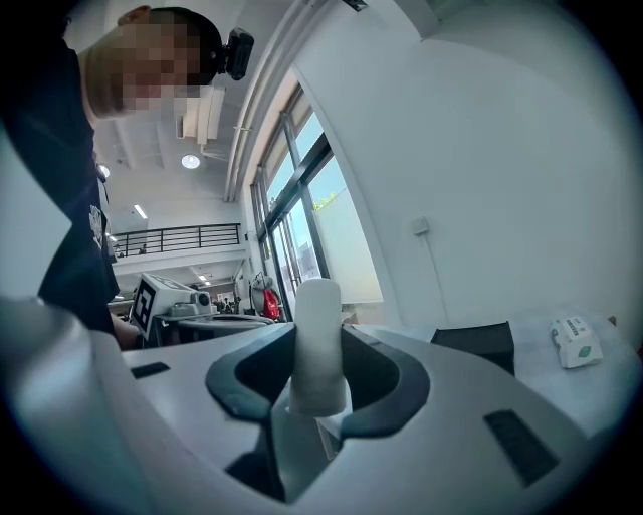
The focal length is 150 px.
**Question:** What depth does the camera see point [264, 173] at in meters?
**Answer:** 3.59 m.

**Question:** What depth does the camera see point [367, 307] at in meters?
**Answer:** 1.55 m.

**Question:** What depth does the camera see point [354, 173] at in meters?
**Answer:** 1.09 m.

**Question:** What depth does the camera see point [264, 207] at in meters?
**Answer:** 3.47 m.

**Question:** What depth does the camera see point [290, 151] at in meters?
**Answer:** 2.30 m.

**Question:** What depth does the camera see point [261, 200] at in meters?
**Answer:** 3.68 m.

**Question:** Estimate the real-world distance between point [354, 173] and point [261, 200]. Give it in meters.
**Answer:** 3.24 m.

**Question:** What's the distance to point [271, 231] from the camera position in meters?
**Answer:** 3.29 m.

